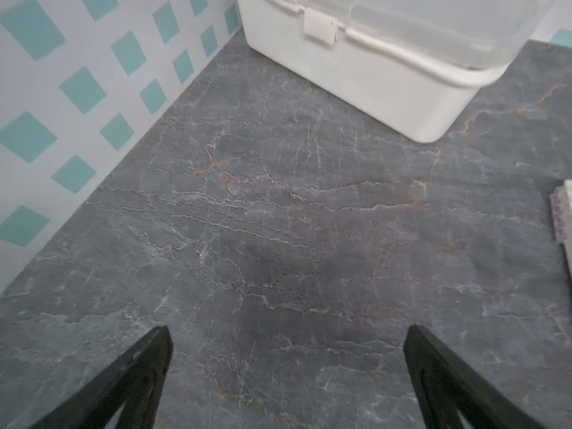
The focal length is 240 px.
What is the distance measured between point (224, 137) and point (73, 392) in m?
0.206

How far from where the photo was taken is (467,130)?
9.04 inches

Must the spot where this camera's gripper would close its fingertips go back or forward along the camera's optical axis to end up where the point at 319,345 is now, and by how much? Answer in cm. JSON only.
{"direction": "forward", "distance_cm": 6.0}

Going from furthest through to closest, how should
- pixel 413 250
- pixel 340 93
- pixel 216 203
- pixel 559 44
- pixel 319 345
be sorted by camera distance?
pixel 559 44 > pixel 340 93 > pixel 216 203 > pixel 413 250 > pixel 319 345

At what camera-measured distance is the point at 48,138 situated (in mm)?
206

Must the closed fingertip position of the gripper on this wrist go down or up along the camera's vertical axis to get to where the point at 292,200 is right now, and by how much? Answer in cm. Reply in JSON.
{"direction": "up", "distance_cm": 6.0}

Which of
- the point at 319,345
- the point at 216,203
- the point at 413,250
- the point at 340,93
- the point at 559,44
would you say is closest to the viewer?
the point at 319,345

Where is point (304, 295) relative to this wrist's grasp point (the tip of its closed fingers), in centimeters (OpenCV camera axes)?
(1.3, 0.5, 7.4)

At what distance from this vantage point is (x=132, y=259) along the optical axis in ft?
0.608

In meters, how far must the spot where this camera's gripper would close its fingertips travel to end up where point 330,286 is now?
0.082

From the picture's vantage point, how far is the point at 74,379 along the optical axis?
153 millimetres

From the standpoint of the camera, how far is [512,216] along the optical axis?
0.628 feet

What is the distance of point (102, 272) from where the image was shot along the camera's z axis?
7.16 inches

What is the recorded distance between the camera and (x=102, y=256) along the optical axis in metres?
0.188

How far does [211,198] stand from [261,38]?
0.188m

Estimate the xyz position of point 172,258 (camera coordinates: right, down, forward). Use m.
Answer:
(-0.087, 0.031, 0.184)

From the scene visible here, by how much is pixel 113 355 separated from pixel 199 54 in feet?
1.114

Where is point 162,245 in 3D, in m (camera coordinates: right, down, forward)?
(-0.097, 0.023, 0.189)

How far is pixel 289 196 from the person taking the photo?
205mm

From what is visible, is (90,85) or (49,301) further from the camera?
(90,85)

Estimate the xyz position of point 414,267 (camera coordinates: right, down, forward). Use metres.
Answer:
(0.093, 0.036, 0.176)

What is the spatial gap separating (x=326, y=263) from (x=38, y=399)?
19.9 centimetres

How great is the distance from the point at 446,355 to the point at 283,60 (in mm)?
284

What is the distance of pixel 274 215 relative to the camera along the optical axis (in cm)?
19.7

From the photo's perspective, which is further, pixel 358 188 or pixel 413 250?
pixel 358 188

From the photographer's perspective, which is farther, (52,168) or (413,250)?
(52,168)
